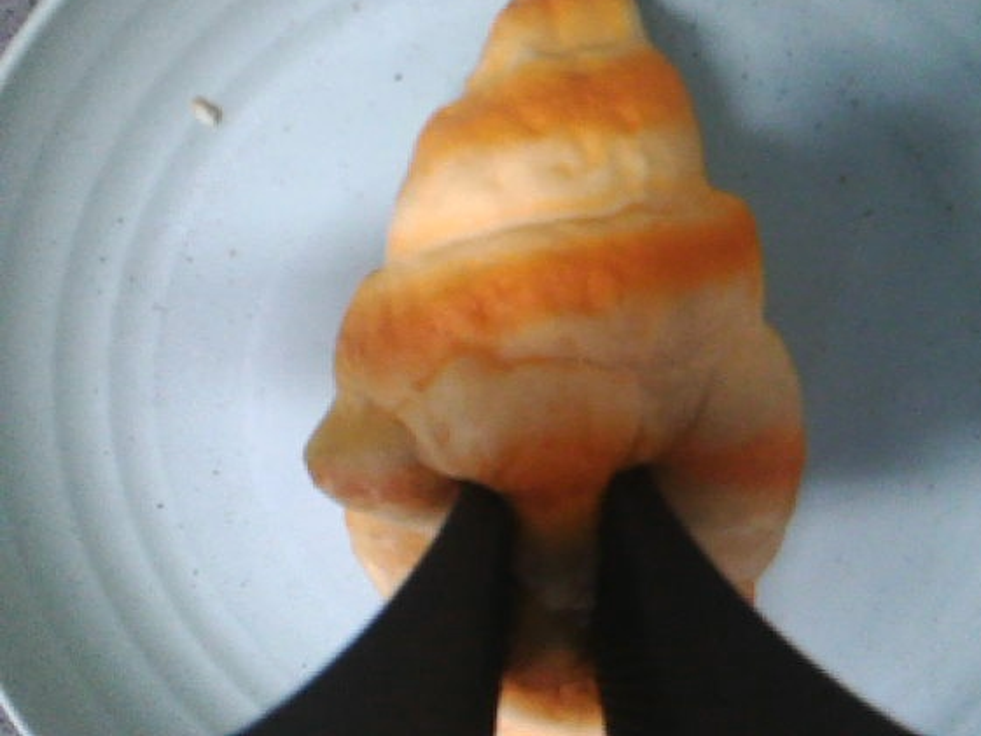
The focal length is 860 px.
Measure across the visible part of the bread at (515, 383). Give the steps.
Real size ≈ 7.1 cm
Edges: (325, 491), (760, 245)
Apparent size = √((760 − 325)² + (491 − 245)²) = 500 px
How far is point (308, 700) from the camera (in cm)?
6.5
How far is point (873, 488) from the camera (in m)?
0.152
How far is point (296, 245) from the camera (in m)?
0.149
